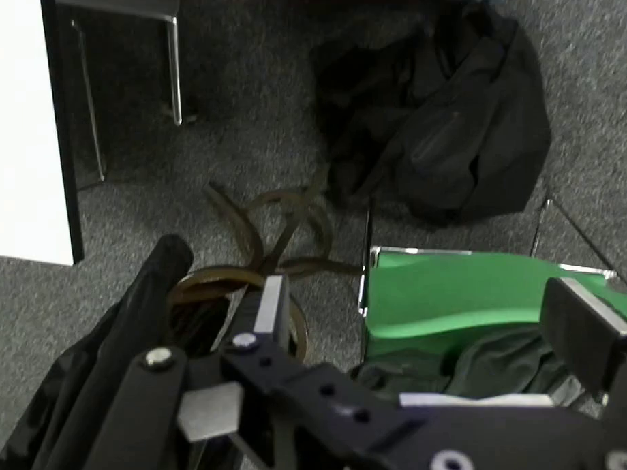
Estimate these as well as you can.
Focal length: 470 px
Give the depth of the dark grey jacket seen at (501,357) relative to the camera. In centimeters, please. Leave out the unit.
99.3
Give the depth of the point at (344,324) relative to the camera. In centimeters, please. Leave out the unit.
147.8
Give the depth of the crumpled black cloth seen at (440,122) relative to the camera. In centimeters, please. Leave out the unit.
105.1
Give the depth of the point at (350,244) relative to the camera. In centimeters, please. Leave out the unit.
137.0
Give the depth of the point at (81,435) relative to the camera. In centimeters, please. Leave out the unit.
60.9
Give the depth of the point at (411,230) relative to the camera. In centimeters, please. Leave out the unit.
133.2
